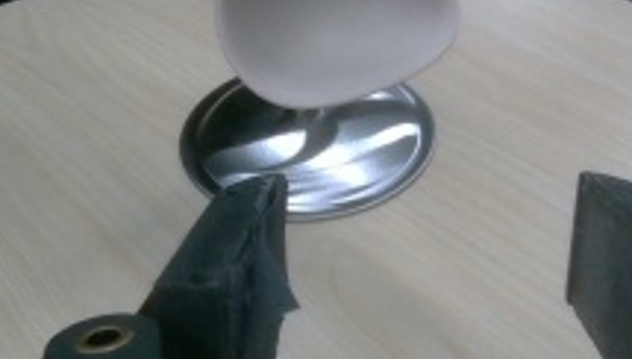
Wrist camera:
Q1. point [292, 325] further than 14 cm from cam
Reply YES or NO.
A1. YES.

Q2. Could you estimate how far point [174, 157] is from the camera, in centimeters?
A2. Roughly 36.7 cm.

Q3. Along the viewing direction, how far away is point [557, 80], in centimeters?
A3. Roughly 40.2 cm.

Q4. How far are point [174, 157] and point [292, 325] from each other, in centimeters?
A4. Roughly 13.5 cm.

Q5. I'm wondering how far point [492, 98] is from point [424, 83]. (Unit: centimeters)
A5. Roughly 4.4 cm.

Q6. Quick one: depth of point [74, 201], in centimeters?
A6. Roughly 34.5 cm.

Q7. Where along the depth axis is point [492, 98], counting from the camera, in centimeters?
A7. Roughly 39.2 cm.

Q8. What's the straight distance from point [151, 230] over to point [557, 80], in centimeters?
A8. Roughly 26.5 cm.

